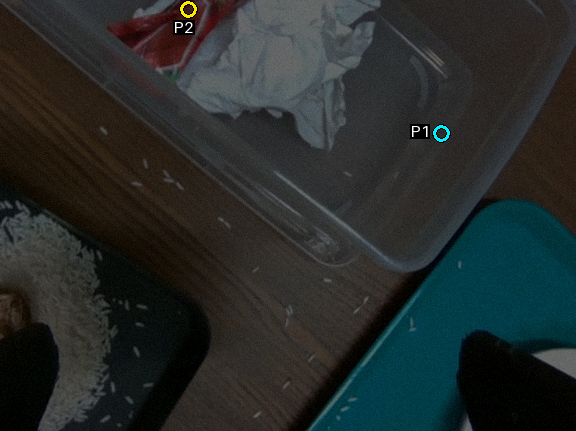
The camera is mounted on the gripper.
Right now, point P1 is 0.27 meters from the gripper tips.
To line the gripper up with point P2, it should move 0.04 meters to the left and 0.06 meters up.
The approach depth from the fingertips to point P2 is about 0.19 meters.
